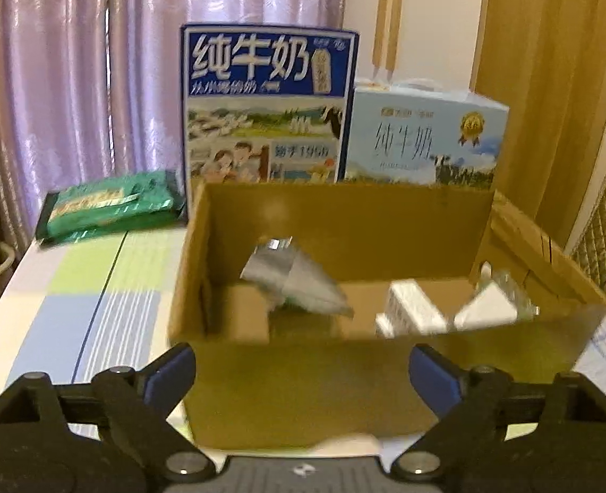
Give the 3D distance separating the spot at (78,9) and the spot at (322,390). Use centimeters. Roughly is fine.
About 144 cm apart.
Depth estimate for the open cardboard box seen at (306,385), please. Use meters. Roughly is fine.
0.23 m or so.
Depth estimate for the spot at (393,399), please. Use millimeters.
Around 256 mm.
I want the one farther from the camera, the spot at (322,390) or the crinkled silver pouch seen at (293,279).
The crinkled silver pouch seen at (293,279) lies farther out.
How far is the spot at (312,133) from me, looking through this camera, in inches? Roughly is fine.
It's roughly 21 in from the lens.
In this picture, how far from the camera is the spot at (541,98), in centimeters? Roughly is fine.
It's 72 cm away.
